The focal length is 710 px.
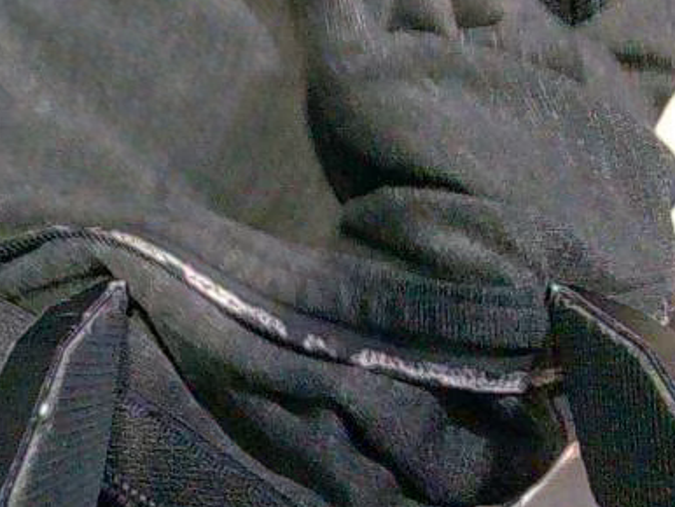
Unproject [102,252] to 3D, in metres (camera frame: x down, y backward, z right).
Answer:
(0.000, -0.111, -0.038)

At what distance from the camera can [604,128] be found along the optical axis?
0.126m

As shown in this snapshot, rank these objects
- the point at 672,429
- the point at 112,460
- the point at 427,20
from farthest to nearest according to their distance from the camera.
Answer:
1. the point at 427,20
2. the point at 112,460
3. the point at 672,429

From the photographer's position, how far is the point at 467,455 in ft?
0.377

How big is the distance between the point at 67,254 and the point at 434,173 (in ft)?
0.201

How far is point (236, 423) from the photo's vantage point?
11.4 cm

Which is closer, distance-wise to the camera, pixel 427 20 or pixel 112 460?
pixel 112 460

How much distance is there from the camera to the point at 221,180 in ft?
0.501

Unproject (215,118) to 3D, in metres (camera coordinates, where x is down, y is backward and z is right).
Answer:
(-0.030, -0.156, -0.027)

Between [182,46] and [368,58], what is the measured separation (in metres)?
0.053

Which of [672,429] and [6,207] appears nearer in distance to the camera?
[672,429]

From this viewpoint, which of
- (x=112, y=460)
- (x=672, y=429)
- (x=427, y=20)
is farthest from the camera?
(x=427, y=20)

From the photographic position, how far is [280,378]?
11.2 centimetres

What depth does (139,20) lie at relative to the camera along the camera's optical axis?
0.161 meters

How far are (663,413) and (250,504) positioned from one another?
0.061 m

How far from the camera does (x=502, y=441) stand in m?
0.117

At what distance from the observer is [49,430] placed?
0.075 metres

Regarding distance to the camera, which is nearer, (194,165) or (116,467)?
(116,467)

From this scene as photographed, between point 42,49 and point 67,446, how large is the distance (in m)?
0.107

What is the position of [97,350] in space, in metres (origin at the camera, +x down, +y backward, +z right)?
(0.013, -0.092, -0.032)

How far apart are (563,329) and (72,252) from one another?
0.076 m

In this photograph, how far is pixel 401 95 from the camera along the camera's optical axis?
0.406 ft
